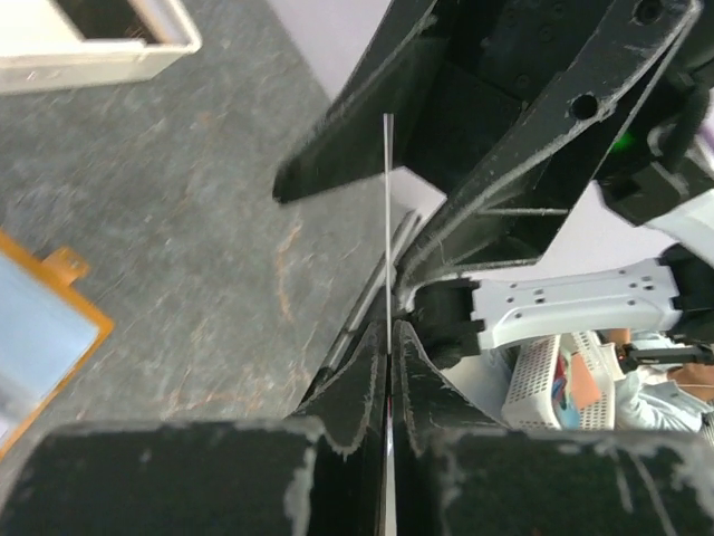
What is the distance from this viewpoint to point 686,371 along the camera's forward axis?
5.162 feet

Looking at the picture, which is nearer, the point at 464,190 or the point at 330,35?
the point at 464,190

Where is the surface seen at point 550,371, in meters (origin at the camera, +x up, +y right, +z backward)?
(-0.172, 0.323, -0.777)

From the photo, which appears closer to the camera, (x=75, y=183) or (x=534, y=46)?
(x=534, y=46)

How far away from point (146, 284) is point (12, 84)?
0.160 meters

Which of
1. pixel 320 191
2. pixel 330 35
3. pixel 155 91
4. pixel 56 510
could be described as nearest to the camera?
pixel 56 510

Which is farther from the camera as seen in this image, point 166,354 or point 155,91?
point 155,91

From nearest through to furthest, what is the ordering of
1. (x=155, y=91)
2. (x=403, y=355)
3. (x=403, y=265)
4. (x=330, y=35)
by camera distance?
(x=403, y=355) < (x=403, y=265) < (x=155, y=91) < (x=330, y=35)

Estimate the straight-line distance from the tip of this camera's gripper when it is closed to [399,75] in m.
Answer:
0.089

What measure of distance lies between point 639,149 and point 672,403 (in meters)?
1.721

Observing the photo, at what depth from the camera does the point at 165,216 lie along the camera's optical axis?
42.6 cm

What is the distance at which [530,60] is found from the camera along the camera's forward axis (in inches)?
6.82

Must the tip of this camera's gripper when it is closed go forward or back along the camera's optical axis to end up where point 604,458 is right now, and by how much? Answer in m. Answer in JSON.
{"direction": "back", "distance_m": 0.118}

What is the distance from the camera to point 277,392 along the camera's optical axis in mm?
458

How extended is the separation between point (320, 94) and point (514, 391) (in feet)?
1.908

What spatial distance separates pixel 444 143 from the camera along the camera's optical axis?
0.202m

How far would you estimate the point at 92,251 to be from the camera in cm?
36.5

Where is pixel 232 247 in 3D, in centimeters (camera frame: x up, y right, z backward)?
(2.0, -11.8, -47.3)

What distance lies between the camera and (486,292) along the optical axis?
1.636 feet

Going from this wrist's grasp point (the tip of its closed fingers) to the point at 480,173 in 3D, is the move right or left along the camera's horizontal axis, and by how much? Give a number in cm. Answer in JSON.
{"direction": "right", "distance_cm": 2.7}

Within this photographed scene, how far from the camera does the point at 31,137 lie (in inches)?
14.15

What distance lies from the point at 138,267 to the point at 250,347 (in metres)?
0.119

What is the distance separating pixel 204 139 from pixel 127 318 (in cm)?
20.5

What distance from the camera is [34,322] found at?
0.312 meters

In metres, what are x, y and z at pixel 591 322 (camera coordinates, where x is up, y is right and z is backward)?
(-0.054, 0.235, -0.463)

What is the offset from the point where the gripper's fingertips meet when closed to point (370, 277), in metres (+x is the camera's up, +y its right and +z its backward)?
(0.006, 0.010, -0.498)

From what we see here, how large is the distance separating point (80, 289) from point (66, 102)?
0.496 ft
